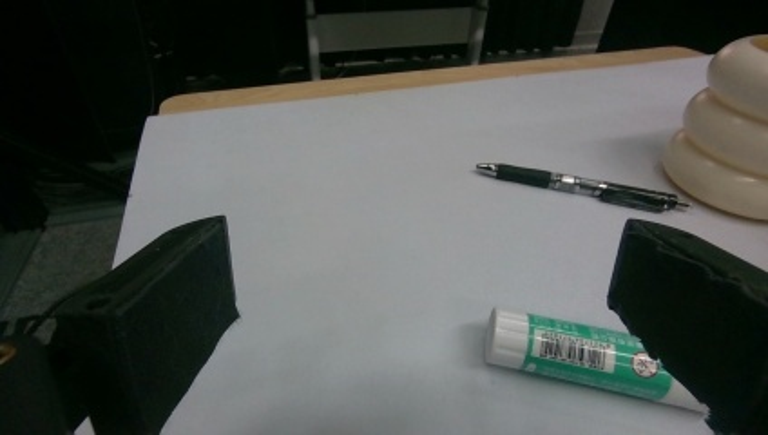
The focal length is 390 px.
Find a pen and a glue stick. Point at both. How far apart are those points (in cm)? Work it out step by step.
Pen: pixel (647, 200), depth ≈ 27.3 cm
Glue stick: pixel (596, 357), depth ≈ 16.2 cm
Gap across the image ≈ 11.9 cm
Depth gap = 27.3 − 16.2 = 11.1 cm
Distance = √(gap across the image² + depth gap²) = √(11.9² + 11.1²) = 16.3 cm
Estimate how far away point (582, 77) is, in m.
0.473
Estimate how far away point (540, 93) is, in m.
0.429
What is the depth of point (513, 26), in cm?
231.6
